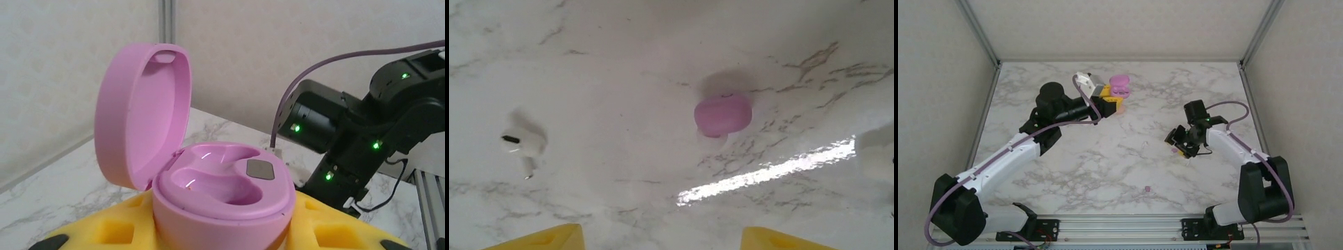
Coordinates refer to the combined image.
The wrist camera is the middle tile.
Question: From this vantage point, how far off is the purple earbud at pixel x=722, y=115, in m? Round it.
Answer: It's roughly 0.12 m from the lens.

